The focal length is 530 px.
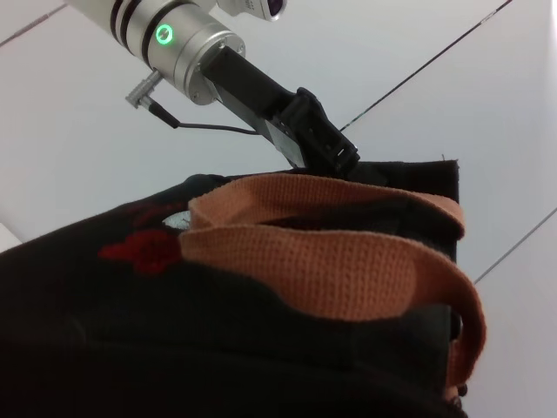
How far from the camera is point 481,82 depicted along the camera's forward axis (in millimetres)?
863

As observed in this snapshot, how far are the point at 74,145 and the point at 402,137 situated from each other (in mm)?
487

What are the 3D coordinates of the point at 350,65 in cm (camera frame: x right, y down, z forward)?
(10.7, -23.4, 85.5)

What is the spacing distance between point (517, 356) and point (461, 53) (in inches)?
19.83

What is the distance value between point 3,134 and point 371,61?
0.552 m

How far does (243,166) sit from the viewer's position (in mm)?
837

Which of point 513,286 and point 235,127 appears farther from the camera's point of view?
point 235,127

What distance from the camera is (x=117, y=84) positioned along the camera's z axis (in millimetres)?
717

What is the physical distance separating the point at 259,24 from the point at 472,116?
35.6cm

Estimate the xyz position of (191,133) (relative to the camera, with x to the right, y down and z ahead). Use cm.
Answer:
(-13.8, -11.4, 78.8)

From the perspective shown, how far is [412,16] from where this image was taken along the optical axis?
0.878 m

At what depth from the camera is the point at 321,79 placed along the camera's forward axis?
0.846 m

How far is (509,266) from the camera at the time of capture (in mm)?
649

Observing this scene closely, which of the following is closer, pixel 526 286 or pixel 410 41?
pixel 526 286

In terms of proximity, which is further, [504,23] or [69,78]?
[504,23]

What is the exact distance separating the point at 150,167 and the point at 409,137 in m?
0.402

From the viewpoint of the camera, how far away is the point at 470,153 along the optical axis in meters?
0.782

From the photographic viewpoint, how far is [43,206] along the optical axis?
739mm

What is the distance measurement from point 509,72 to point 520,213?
0.968 ft

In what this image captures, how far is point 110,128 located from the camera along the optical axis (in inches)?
28.98

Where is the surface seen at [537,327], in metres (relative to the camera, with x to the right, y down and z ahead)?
(0.296, 0.138, 0.623)
